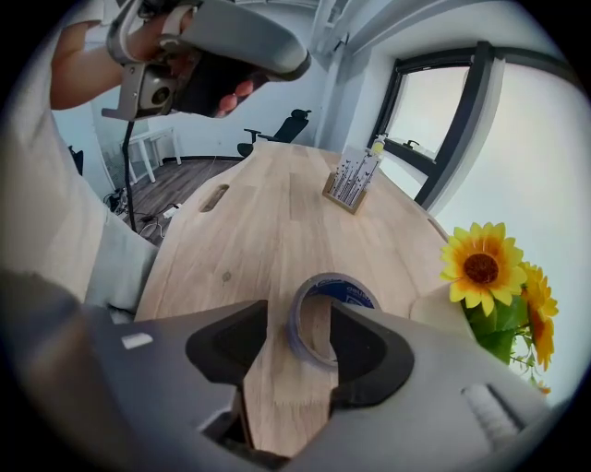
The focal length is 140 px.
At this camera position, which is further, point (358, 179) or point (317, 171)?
point (317, 171)

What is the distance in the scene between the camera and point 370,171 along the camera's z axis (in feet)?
0.869

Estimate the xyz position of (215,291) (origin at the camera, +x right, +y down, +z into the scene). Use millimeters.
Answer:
(-99, 71, 145)

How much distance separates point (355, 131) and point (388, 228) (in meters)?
1.365

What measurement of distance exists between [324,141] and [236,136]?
1.422 metres

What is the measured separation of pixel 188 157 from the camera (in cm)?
206.5

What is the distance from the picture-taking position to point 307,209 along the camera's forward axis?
0.290 m

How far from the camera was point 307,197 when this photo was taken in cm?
32.6

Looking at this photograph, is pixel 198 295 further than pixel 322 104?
No

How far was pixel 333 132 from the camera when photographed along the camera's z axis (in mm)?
1541

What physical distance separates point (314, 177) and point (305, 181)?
54 millimetres

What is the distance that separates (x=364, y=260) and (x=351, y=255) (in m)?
0.024

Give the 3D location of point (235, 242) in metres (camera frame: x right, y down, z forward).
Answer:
(-0.097, 0.015, 0.200)

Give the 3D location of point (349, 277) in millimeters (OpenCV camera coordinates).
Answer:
(55, 49, 140)

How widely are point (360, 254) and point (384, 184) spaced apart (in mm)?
472

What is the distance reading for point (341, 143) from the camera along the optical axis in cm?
133.8

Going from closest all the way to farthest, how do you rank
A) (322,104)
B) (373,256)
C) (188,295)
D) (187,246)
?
(188,295) → (187,246) → (373,256) → (322,104)

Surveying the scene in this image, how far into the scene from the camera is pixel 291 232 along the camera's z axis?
23.6 cm

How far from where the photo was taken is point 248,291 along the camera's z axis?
0.504ft

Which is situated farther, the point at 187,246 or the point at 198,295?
the point at 187,246

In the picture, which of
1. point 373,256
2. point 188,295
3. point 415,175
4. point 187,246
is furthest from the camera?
point 415,175

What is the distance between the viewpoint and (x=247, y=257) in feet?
0.612

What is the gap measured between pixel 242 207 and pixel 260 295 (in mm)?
178
